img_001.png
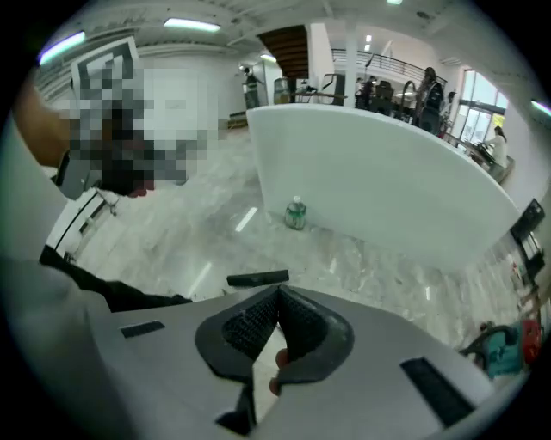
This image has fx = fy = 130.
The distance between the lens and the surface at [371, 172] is 16 inches.
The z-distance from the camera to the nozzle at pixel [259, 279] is 21 inches.
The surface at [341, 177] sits 19 inches from the camera.
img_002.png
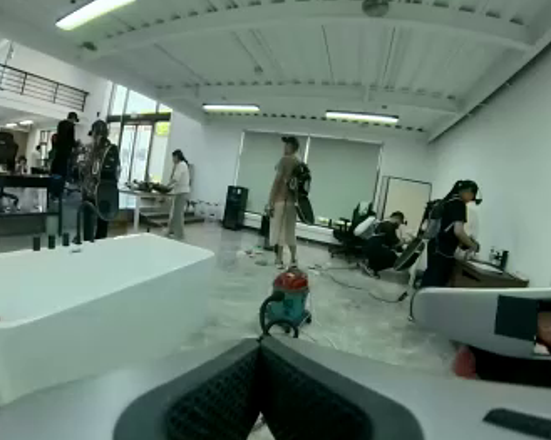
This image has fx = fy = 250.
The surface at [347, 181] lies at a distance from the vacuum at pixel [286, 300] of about 145 inches.
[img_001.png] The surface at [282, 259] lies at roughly 25 inches from the camera.
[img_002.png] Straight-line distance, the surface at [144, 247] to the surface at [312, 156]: 166 inches.
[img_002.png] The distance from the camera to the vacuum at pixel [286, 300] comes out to 82 inches.
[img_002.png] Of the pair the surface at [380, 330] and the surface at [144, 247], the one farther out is the surface at [380, 330].
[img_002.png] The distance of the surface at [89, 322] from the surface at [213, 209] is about 189 inches.
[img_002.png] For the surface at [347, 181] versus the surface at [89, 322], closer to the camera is the surface at [89, 322].
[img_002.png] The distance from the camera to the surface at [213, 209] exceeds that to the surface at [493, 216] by 121 inches.
